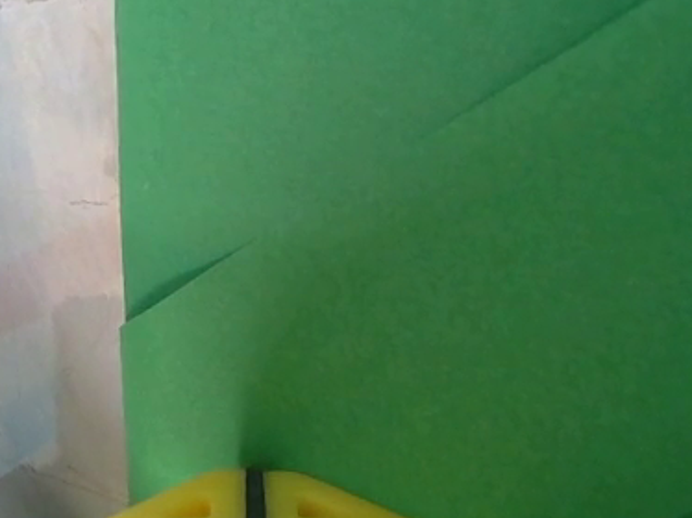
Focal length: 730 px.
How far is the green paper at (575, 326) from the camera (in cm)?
5.6
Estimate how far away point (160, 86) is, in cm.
8.1
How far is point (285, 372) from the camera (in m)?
0.081
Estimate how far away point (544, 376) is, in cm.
6.0
